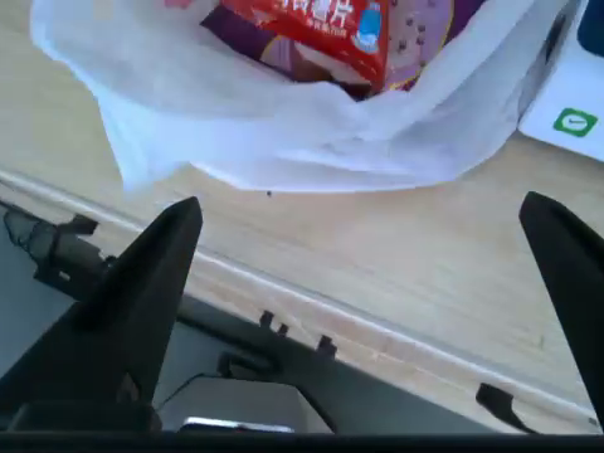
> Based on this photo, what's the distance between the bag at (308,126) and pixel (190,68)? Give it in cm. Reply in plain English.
5 cm
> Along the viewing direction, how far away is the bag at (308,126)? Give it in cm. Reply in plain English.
Estimated at 17 cm.
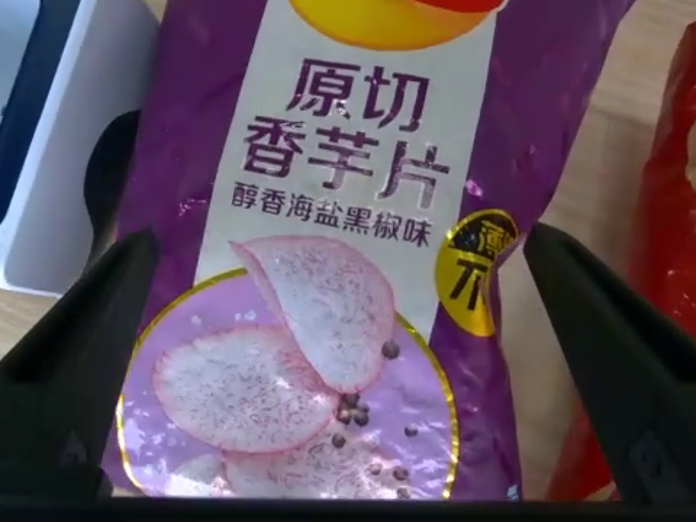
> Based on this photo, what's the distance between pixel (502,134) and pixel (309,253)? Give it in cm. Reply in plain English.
7 cm
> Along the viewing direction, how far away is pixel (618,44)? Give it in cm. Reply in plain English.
Estimated at 22 cm.
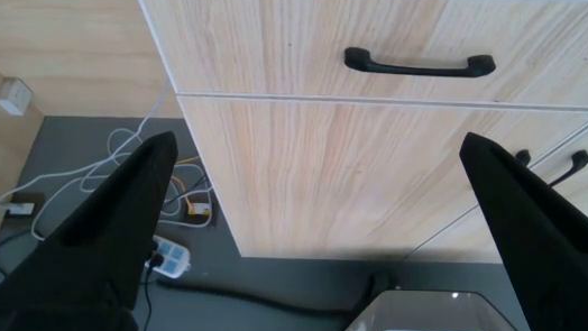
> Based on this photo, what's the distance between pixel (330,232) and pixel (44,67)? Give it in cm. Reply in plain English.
83 cm
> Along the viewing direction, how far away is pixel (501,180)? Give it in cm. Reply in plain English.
Estimated at 11 cm.
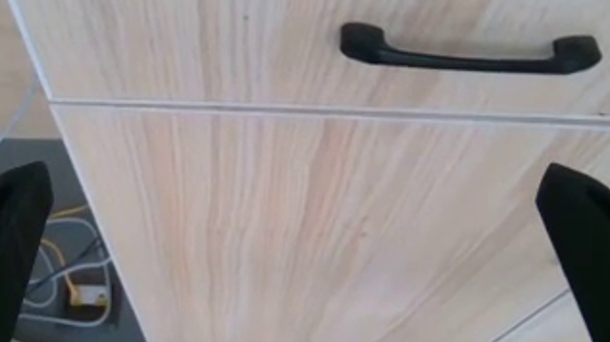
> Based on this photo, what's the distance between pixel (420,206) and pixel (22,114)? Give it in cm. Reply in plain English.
80 cm
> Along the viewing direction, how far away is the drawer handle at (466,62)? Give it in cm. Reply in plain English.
Estimated at 32 cm.
